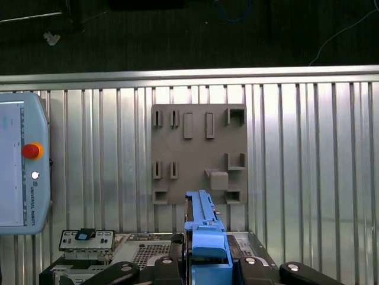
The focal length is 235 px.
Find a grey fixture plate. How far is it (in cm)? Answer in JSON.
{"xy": [199, 153], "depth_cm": 50.5}
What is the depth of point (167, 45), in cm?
133.8
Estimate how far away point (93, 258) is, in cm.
39.1
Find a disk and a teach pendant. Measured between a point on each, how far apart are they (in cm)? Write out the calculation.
Disk: at (204, 228), depth ≈ 13.5 cm
Teach pendant: at (20, 166), depth ≈ 48.1 cm
Gap in the image plane ≈ 35.9 cm
Depth gap = 48.1 − 13.5 = 34.6 cm
Distance = √(gap in the image plane² + depth gap²) = √(35.9² + 34.6²) = 49.9 cm
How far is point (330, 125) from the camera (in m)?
0.51
